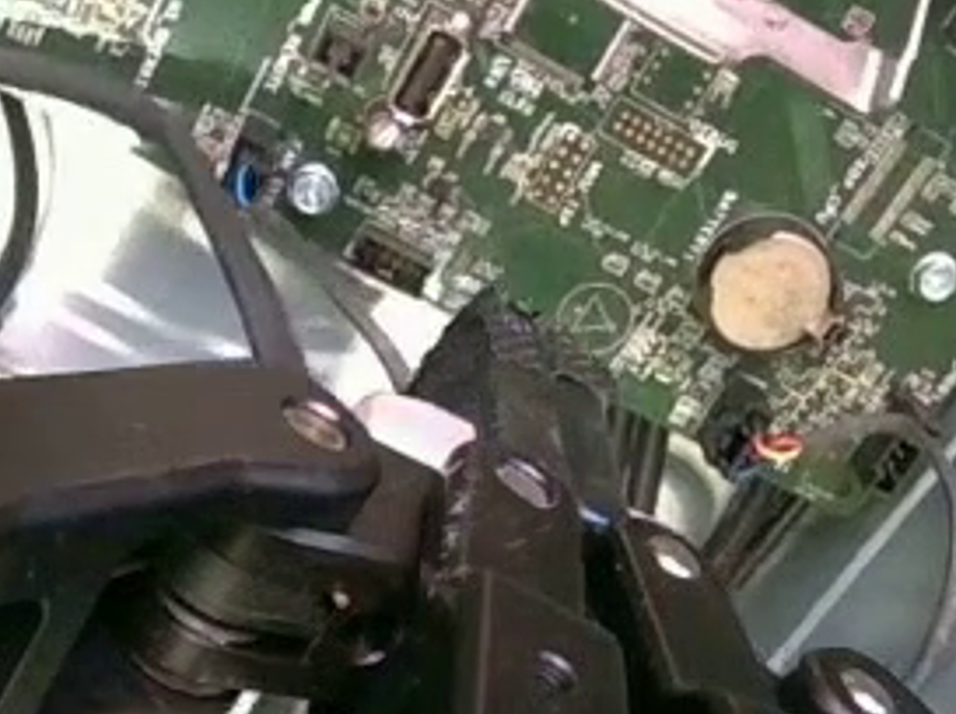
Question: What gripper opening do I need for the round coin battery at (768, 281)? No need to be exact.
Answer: Approx. 2 cm.

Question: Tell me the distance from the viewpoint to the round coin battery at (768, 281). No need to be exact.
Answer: Approx. 22 cm.

